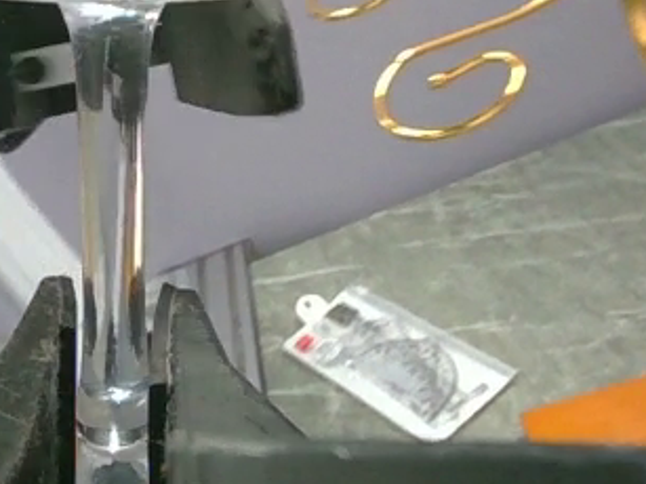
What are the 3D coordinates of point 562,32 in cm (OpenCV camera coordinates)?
(19.5, -17.6, 79.4)

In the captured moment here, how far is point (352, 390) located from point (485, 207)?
211 millimetres

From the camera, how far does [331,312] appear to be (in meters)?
0.762

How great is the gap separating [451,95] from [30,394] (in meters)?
0.748

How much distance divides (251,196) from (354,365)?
21.6 cm

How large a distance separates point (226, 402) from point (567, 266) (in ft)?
2.136

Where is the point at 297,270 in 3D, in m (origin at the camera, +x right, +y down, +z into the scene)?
(-0.026, 0.025, 0.828)

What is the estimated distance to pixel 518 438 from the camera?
58.6 cm

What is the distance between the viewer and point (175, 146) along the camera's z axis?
32.01 inches

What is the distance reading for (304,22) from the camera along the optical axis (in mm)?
760

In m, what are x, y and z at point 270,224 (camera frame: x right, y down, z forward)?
(-0.053, -0.017, 0.868)

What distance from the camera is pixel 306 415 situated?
68.7 cm

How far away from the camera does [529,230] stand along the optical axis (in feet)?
2.500

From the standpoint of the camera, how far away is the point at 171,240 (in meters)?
0.871

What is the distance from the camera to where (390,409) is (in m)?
0.663

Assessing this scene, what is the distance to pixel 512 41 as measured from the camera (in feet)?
2.596
